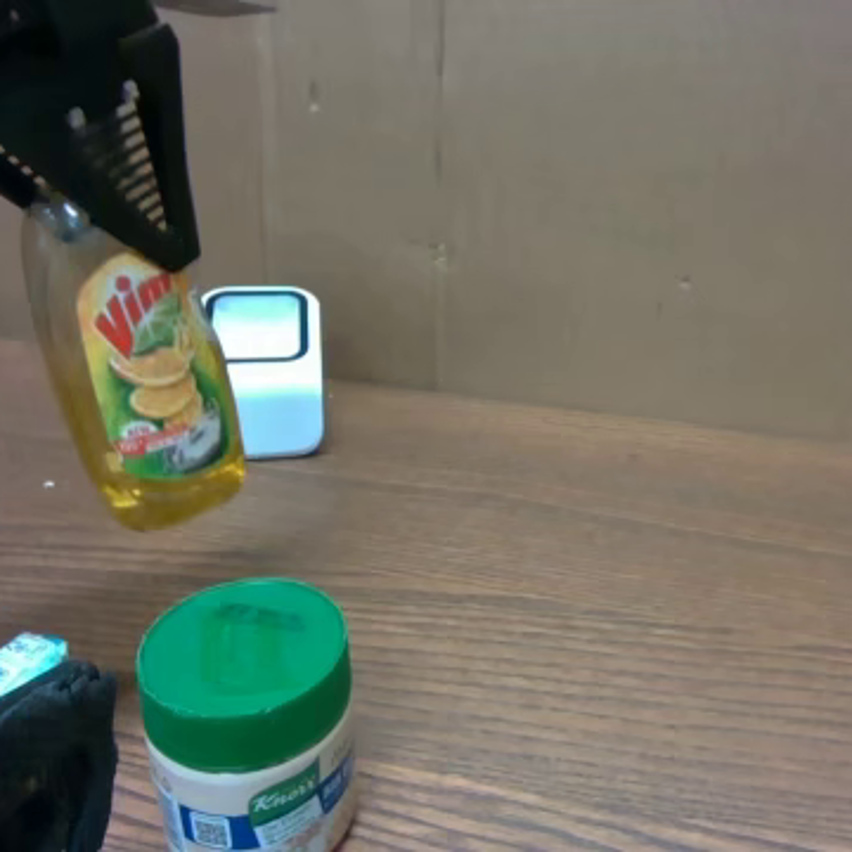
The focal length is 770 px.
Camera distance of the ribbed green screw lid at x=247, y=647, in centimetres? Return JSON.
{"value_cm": 24.7}
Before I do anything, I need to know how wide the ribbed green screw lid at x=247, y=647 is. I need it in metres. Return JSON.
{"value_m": 0.061}
